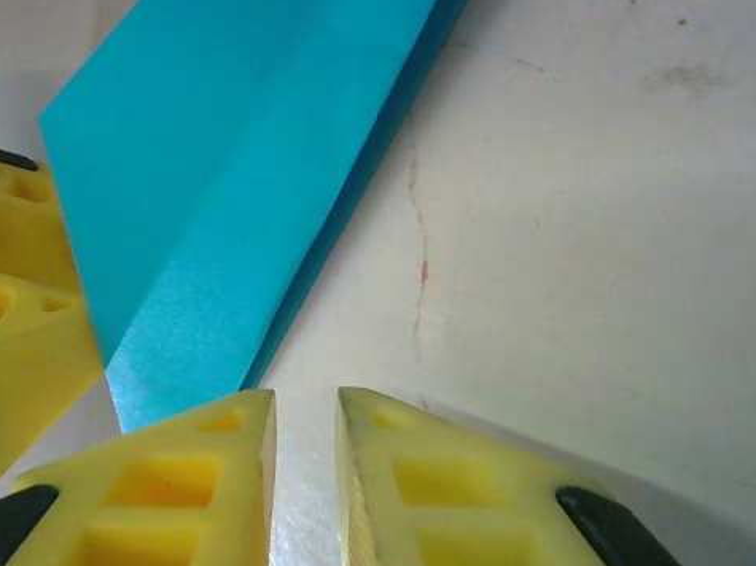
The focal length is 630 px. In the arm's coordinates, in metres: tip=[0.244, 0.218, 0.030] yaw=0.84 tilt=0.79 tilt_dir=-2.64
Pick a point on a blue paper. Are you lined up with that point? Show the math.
Blue paper: at (207, 140)
Spot straight below the gripper: (386, 372)
Offset right in the image ≈ -0.033 m
Offset up in the image ≈ 0.038 m
Image right, in the arm's axes = (cos(yaw), sin(yaw)) = (cos(0.84), sin(0.84)) = (0.667, 0.745)
Image up, in the arm's axes = (-sin(yaw), cos(yaw)) = (-0.745, 0.667)
Move = offset right · image right + offset up · image up = -0.033 · (0.667, 0.745) + 0.038 · (-0.745, 0.667) = (-0.050, 0.001) m
New position = tip + move = (0.244, 0.218) + (-0.050, 0.001) = (0.194, 0.219) m
Length of the move = √((-0.050)² + 0.001²) = 0.050 m
Lined up (within 0.02 m)? 0.050 ≥ 0.02, so no
